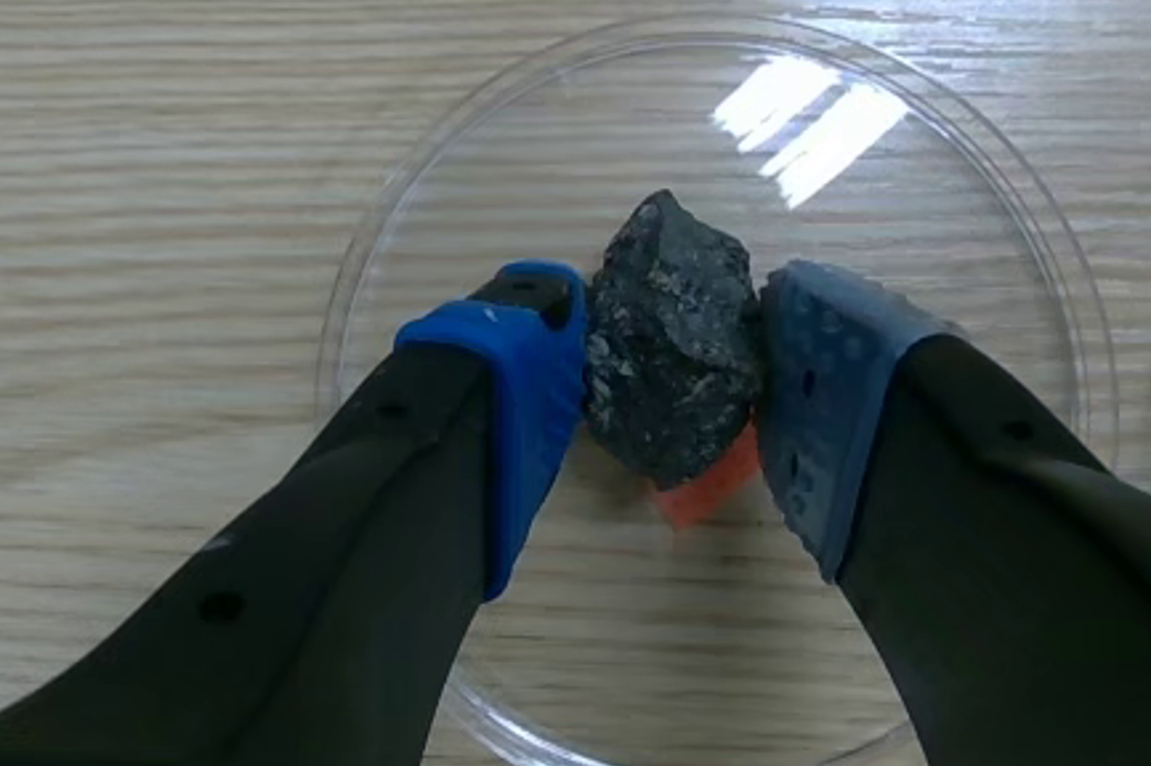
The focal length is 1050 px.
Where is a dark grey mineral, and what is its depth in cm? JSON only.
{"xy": [663, 307], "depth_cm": 13.0}
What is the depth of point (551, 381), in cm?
12.4
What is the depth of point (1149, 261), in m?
0.133
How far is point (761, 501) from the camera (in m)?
0.129
